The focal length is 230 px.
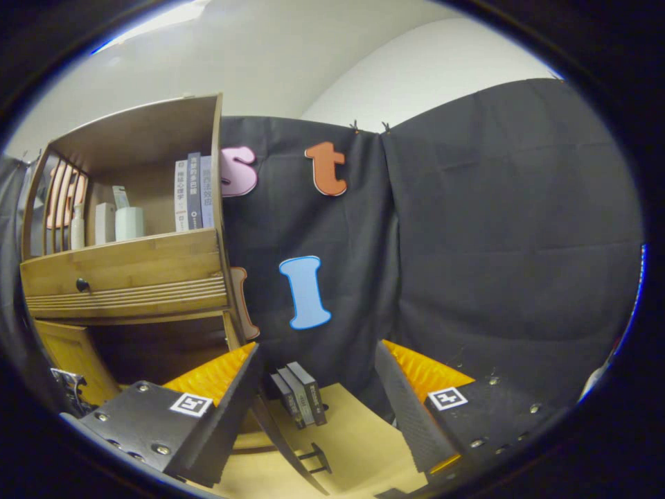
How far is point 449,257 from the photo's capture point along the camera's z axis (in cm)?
72.9

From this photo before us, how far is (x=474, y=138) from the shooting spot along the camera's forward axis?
622mm

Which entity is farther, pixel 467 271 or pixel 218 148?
pixel 467 271

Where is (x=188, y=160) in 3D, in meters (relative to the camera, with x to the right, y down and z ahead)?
(-0.393, -0.288, 0.478)

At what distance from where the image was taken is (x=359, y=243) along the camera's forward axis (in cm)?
86.3

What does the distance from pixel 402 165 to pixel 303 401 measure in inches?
42.64

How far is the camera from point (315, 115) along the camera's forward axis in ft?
7.183

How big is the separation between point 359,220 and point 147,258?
75.8 cm

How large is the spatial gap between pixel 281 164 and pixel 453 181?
26.31 inches

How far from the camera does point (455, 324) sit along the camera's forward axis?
70.0cm

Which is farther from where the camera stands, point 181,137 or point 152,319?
point 181,137

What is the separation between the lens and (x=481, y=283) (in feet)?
2.063

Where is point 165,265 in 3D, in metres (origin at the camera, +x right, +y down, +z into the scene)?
(-0.263, 0.028, 0.278)

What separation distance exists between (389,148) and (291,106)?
2236mm

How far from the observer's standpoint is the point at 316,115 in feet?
7.068

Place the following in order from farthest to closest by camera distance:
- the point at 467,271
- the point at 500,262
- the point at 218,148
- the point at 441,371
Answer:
the point at 467,271 → the point at 500,262 → the point at 218,148 → the point at 441,371

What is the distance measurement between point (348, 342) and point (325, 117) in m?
2.345

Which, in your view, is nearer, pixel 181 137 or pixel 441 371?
pixel 441 371

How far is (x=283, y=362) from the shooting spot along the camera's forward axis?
673 millimetres

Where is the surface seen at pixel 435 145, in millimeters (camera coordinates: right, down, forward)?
(441, -494, 767)

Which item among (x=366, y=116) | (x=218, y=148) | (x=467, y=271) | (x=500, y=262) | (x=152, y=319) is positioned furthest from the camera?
(x=366, y=116)

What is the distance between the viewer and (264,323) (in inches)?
26.24

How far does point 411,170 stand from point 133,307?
104.2 cm
